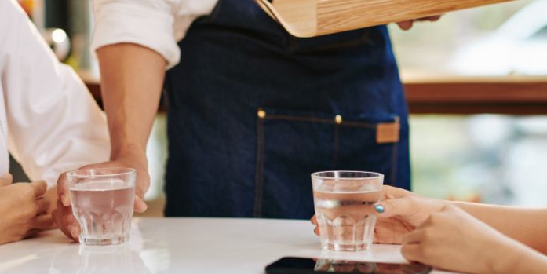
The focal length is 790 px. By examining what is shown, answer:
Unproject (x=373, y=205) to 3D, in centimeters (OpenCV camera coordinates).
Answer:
(12, 8, 98)

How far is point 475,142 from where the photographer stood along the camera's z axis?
9.91 feet

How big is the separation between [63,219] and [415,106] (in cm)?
184

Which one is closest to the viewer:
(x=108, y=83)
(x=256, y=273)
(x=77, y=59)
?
(x=256, y=273)

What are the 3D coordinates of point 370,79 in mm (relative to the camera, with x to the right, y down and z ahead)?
(202, -120, 1655)

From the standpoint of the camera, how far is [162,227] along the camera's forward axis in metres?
1.20

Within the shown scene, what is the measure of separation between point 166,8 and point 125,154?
1.04 ft

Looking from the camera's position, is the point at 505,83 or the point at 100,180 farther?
the point at 505,83

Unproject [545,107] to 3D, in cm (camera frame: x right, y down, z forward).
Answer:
(89, -10, 261)

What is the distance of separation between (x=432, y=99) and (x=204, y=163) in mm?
1297

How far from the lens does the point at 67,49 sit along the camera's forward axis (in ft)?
12.2

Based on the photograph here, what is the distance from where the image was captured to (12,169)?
2.93 m

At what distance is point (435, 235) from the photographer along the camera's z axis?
87cm

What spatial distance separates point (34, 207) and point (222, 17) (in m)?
0.56

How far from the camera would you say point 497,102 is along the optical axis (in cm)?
264

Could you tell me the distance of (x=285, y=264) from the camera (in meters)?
0.88

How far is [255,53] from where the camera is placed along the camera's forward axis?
1586 millimetres

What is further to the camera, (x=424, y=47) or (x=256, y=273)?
(x=424, y=47)

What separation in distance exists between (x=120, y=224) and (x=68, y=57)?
297 centimetres

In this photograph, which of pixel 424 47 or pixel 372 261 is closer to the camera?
pixel 372 261

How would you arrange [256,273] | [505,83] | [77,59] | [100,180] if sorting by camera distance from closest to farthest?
[256,273] < [100,180] < [505,83] < [77,59]

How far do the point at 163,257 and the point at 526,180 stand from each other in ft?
7.73

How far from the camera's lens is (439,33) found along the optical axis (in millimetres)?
3664
